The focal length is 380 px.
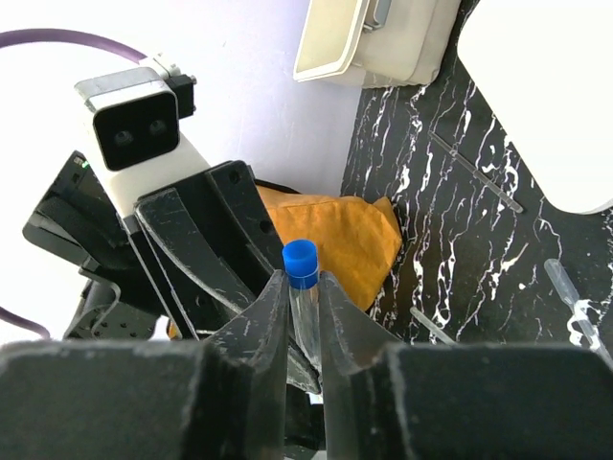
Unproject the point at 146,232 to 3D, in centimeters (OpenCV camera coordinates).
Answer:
(-8.3, -0.1, 18.9)

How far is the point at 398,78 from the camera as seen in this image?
501mm

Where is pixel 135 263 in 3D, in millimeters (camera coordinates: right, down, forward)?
(-138, 23, 295)

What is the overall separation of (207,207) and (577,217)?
286 mm

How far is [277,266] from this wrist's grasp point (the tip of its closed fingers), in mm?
45

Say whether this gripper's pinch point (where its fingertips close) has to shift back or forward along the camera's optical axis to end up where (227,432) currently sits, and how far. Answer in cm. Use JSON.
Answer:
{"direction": "back", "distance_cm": 10.0}

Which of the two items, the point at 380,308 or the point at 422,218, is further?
the point at 380,308

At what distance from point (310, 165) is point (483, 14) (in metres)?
0.44

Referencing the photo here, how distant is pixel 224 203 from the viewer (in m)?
0.20

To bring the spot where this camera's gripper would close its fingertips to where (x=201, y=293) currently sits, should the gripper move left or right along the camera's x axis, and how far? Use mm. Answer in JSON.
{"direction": "left", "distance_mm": 58}

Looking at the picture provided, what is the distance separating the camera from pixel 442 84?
498 millimetres

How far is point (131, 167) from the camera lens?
199mm

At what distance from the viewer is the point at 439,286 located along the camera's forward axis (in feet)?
1.44

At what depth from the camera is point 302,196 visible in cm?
58.6

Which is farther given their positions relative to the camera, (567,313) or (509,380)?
(567,313)

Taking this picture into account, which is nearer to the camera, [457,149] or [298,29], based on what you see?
[457,149]

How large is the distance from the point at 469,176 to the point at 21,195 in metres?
0.71

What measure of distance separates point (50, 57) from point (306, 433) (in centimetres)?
72.0

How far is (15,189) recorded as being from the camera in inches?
25.11

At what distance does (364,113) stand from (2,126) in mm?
630

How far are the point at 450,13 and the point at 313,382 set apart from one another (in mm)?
507

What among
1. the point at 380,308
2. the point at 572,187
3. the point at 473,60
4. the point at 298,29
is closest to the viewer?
the point at 572,187

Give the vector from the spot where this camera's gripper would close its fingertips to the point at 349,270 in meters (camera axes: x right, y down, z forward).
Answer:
(0.056, 0.032, 0.376)

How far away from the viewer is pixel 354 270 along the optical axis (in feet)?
1.73

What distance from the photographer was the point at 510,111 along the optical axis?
364 mm

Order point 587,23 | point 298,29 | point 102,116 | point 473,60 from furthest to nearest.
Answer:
point 298,29 > point 473,60 > point 587,23 > point 102,116

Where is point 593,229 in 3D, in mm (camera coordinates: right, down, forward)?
(217, -4, 284)
